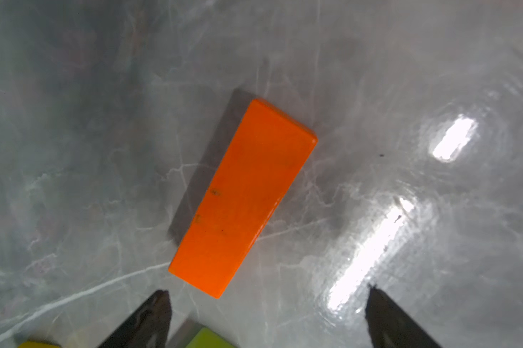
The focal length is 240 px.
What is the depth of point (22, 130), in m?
0.125
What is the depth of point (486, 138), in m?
0.099
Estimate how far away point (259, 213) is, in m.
0.106
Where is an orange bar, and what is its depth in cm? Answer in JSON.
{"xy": [271, 147], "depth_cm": 9.6}
